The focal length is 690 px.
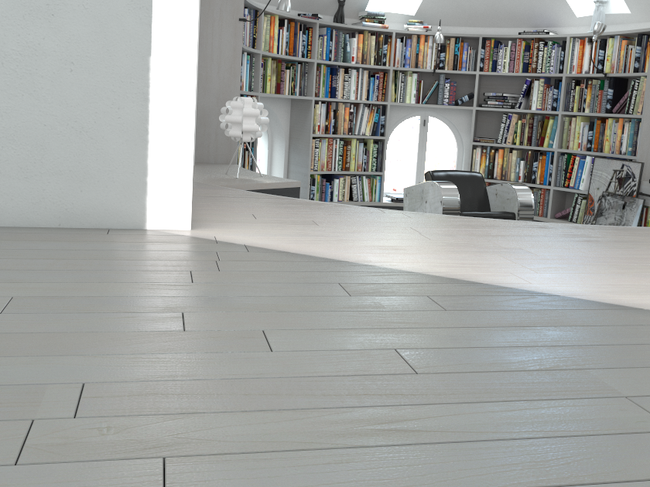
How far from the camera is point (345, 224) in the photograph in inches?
115

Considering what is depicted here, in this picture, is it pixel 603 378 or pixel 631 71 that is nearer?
pixel 603 378

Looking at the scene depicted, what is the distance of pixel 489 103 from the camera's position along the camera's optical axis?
7401mm

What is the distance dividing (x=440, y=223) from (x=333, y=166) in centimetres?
432

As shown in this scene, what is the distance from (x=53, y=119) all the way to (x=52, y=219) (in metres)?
0.36

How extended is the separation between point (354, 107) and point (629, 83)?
9.00ft

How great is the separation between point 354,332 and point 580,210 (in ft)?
19.6

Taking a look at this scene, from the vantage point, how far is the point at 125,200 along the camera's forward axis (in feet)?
8.20

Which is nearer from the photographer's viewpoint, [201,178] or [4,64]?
[4,64]

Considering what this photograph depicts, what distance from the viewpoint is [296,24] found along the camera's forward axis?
21.9 feet

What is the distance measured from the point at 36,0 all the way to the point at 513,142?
232 inches

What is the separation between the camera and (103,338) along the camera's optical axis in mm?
1387

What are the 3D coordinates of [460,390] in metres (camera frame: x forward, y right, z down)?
(1.25, 0.24, 0.26)

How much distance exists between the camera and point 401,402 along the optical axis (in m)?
1.18

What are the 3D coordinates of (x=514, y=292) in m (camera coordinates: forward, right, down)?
(1.96, 0.53, 0.14)

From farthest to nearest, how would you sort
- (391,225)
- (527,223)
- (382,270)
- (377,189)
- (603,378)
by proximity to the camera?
(377,189) → (527,223) → (391,225) → (382,270) → (603,378)

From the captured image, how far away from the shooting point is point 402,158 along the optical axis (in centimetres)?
3338

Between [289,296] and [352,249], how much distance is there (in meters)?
0.67

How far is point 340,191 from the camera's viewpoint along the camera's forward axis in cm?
746

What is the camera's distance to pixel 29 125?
2371 mm

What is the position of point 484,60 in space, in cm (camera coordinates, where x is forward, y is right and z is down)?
(732, 172, -197)

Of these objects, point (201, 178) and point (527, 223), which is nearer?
point (527, 223)

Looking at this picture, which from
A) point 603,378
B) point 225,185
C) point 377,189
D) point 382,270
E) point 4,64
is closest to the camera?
point 603,378
